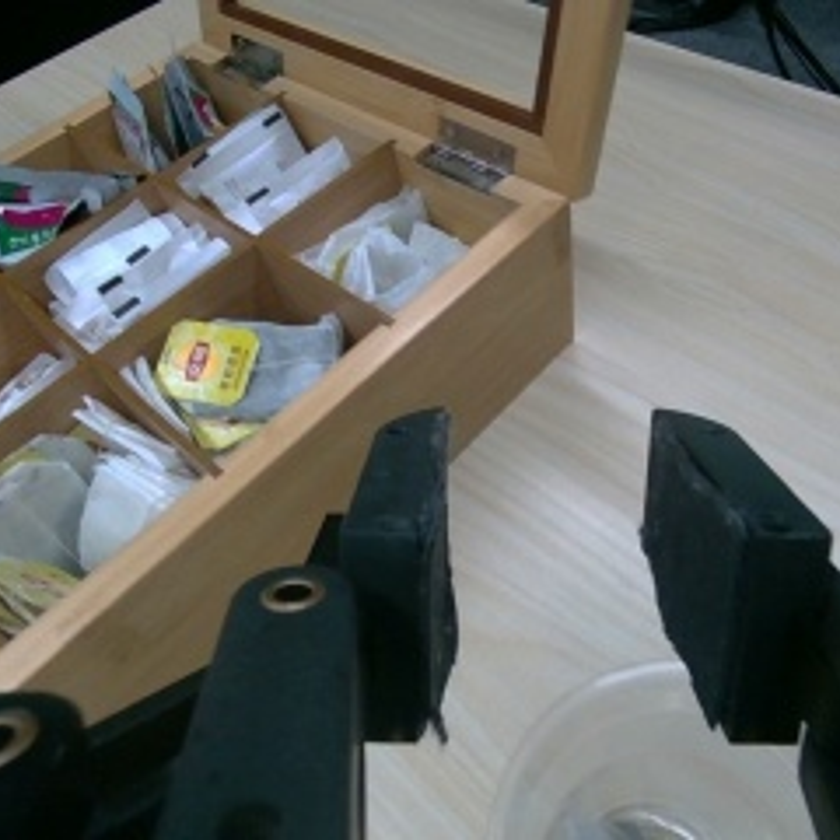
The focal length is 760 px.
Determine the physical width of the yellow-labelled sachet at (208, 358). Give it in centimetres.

3.2

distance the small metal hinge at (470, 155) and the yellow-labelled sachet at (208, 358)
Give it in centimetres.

12.3

